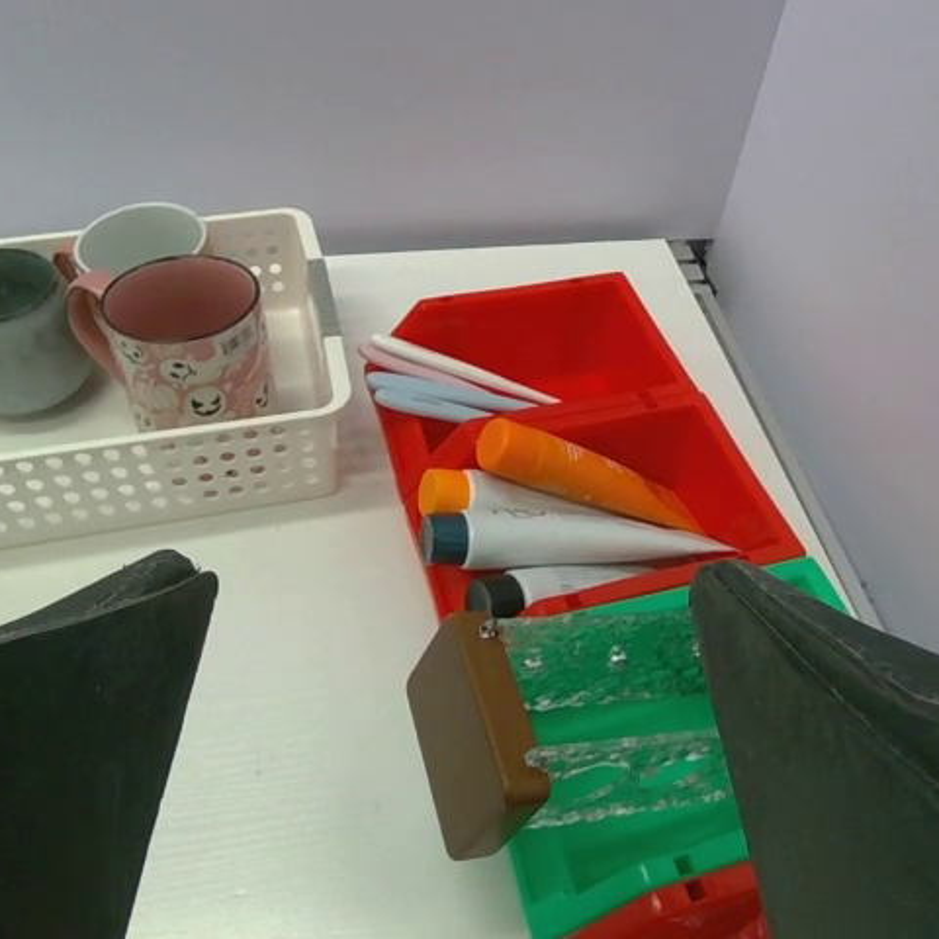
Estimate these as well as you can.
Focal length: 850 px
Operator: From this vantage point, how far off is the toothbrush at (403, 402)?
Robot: 51.5 centimetres
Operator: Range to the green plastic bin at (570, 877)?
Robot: 34.6 centimetres
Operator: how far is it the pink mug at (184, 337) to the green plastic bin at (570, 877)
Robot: 31.9 centimetres
